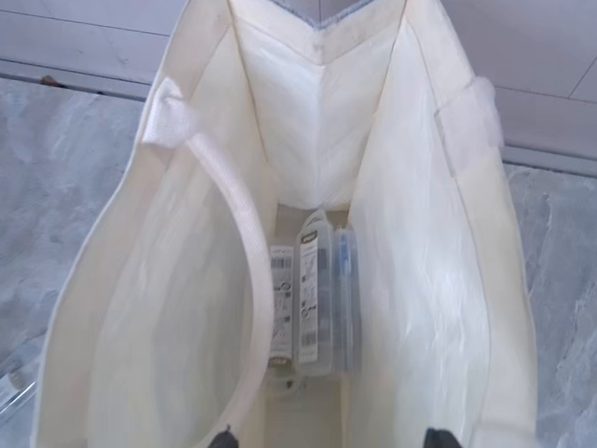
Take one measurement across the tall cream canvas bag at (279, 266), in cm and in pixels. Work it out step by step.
True size ≈ 19.9 cm
Opposite edges: (74, 266), (522, 266)
Apparent size = 522 − 74 = 448 px
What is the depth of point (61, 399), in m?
0.17
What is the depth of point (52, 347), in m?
0.17
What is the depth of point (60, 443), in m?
0.16
